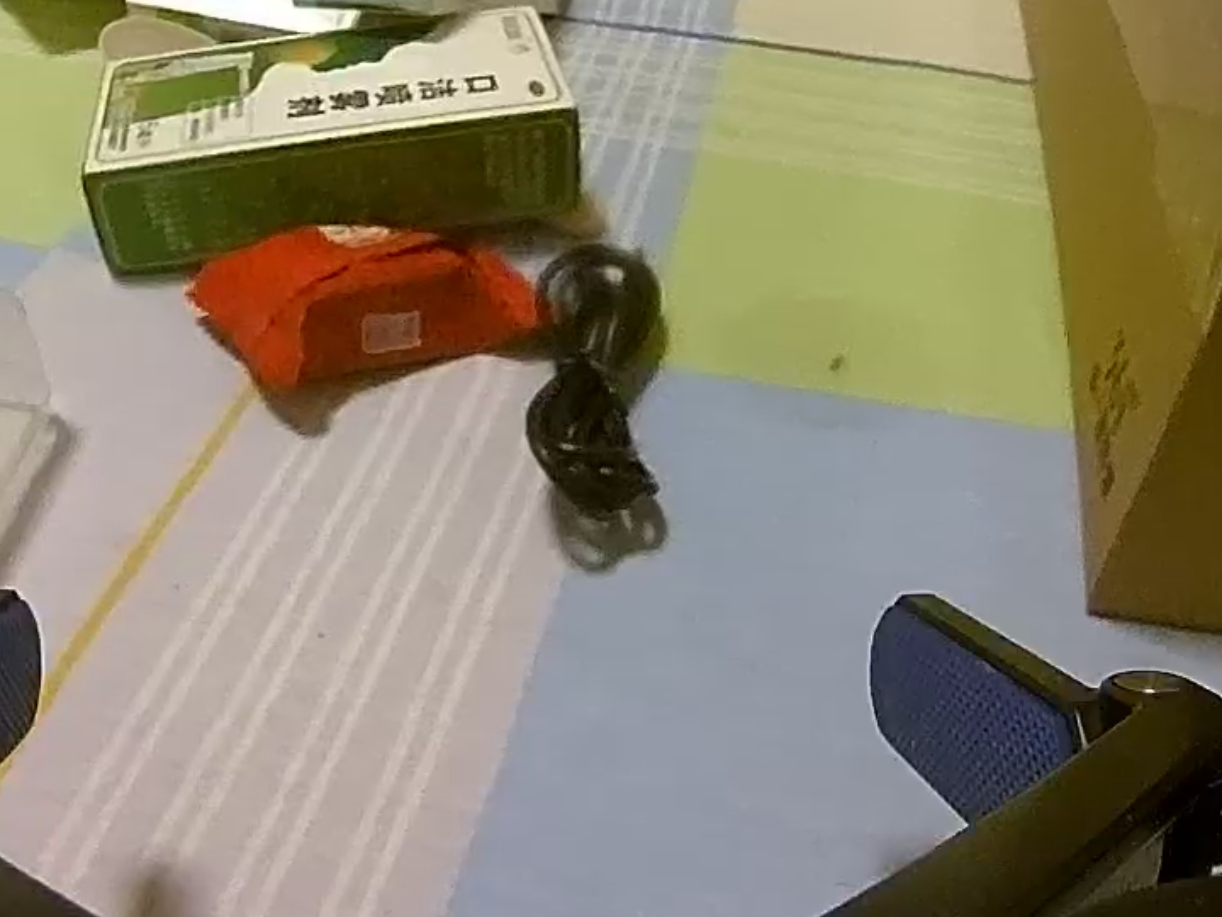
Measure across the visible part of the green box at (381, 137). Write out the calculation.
Physical size ≈ 11.4 cm
Opposite edges: (80, 174), (579, 113)
Size in pixels = √((579 − 80)² + (174 − 113)²) = 503 px
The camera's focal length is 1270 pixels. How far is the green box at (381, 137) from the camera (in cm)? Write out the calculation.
Depth = focal length × physical size / size in pixels = 1270 × 11.4 / 503 = 28.8 cm
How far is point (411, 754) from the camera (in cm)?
19.1
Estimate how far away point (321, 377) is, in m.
0.265
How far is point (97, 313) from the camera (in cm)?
28.3
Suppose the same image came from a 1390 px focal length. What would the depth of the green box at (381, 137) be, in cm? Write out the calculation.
Depth = focal length × physical size / size in pixels = 1390 × 11.4 / 503 = 31.5 cm
